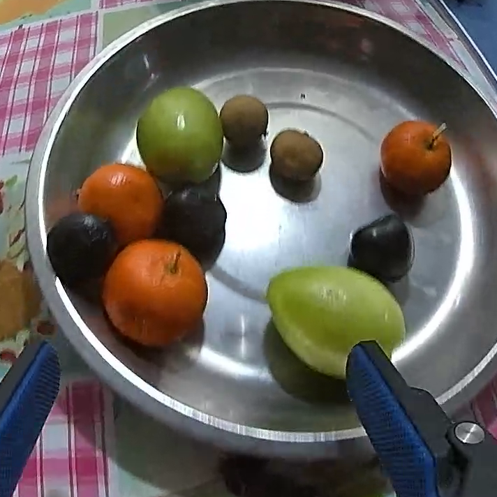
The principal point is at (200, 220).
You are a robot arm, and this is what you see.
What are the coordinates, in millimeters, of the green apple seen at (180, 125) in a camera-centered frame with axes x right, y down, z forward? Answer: (-8, -44, 172)
